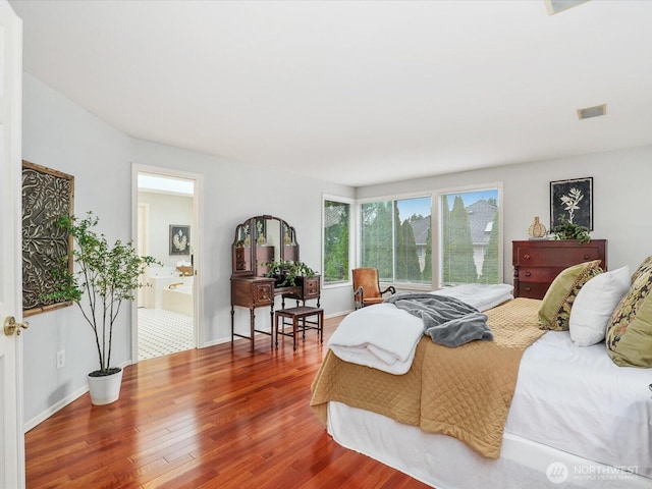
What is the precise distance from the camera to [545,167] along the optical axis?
4.80 metres

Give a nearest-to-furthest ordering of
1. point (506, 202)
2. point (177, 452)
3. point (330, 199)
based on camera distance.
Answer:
point (177, 452), point (506, 202), point (330, 199)

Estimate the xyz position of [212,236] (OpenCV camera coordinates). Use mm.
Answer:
(-1426, -96, 4547)

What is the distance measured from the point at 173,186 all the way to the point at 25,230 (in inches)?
205

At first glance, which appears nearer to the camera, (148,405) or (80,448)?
(80,448)

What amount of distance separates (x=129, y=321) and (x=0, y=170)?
283 centimetres

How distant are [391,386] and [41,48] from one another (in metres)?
2.84

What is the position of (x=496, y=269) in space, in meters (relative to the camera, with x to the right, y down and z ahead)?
(2.45, 0.36, 5.20)

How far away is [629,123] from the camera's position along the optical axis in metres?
3.41

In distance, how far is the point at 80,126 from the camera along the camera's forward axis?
306 cm

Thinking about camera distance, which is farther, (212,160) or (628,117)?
(212,160)

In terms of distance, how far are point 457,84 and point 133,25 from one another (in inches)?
82.0

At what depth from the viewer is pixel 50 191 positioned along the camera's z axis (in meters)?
2.71

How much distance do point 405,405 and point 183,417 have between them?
1.67 meters

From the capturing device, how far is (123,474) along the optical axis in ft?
6.51

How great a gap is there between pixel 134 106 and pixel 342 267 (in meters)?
4.42

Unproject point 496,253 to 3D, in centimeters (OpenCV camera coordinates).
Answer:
(246, 13, 523)

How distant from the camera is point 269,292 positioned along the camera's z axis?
178 inches

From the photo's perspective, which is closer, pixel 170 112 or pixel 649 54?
pixel 649 54

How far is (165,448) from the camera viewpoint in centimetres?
223

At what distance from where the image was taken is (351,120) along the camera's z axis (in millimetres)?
3340

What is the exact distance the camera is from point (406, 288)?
6.21 meters

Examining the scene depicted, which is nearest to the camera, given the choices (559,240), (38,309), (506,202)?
(38,309)
